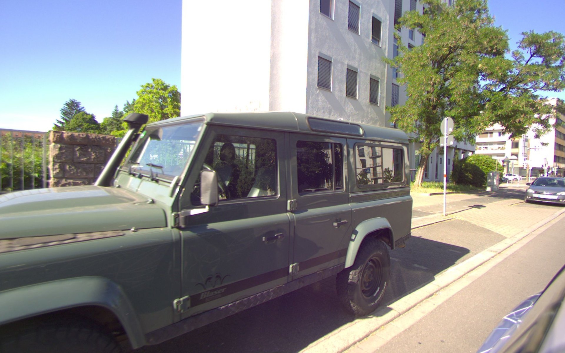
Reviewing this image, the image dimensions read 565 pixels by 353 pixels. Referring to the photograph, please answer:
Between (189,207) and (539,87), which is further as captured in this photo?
(539,87)

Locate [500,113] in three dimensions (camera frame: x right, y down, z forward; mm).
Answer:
(10372, -2662, 13688)

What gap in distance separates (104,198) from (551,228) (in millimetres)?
11229

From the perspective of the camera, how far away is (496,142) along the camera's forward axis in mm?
71675

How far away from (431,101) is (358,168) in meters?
17.3

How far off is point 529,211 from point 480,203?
5.80ft

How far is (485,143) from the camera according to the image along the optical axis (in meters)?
73.1

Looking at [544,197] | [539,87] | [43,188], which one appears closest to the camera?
[43,188]

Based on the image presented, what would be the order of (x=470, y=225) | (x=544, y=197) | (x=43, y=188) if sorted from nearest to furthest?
1. (x=43, y=188)
2. (x=470, y=225)
3. (x=544, y=197)

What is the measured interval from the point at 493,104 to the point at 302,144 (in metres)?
15.3

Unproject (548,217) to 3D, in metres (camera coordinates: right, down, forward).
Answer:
(9.57, 1.51, 10.35)

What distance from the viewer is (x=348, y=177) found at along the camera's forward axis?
288cm

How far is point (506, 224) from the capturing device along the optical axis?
8622 millimetres

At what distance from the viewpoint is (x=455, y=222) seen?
8.49m

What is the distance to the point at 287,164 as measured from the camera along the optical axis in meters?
2.34

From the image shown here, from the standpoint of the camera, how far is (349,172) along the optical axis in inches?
115

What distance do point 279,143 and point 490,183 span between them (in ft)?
90.5

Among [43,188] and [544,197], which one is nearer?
[43,188]

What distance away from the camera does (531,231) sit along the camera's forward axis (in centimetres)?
776

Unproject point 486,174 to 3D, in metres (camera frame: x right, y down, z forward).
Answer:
(17.55, 0.14, 24.62)

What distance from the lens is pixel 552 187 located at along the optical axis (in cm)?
1516

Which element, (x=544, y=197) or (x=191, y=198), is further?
(x=544, y=197)

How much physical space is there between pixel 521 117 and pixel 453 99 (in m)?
3.59
